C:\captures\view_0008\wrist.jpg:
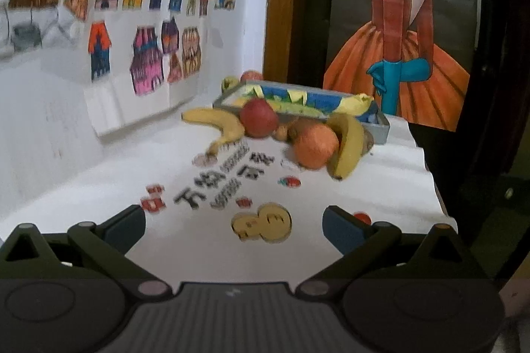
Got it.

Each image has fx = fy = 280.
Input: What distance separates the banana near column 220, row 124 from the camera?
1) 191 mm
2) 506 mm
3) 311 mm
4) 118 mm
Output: 2
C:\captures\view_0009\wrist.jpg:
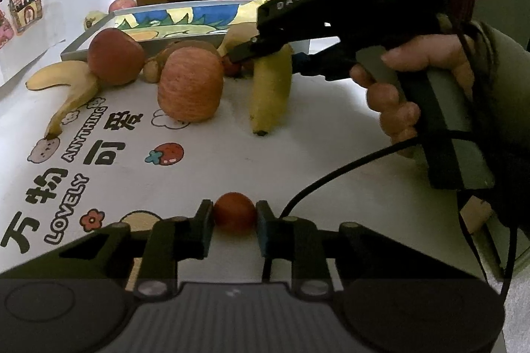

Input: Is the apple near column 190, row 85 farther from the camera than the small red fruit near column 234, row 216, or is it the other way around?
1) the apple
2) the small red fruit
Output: 1
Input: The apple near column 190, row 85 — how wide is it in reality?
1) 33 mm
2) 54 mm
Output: 2
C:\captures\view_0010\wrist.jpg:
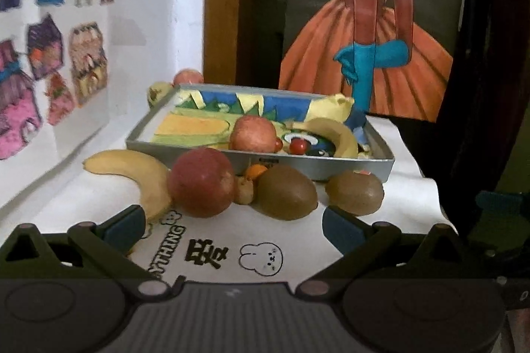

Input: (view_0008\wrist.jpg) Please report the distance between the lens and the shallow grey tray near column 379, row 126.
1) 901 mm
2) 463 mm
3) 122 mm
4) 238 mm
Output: 2
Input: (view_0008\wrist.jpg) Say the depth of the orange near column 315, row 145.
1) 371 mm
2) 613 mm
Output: 1
